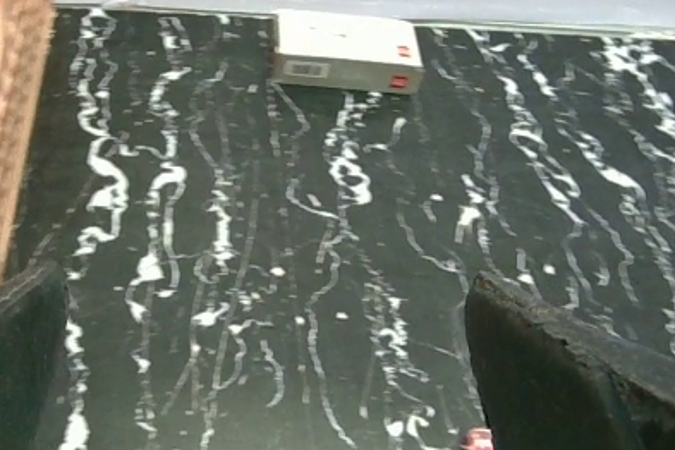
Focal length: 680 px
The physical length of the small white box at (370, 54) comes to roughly 11.3 cm.
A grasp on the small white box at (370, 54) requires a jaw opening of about 5.9 cm.
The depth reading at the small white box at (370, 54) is 52.1 cm.
